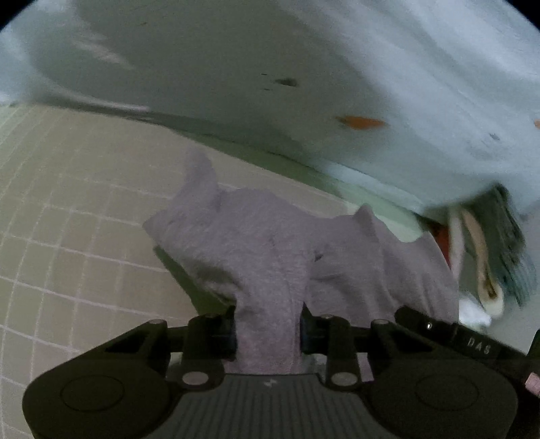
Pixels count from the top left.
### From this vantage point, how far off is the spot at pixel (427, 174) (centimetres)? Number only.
45.2

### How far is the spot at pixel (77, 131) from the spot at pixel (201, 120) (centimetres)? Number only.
20.3

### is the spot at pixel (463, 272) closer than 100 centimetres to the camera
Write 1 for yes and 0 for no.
1

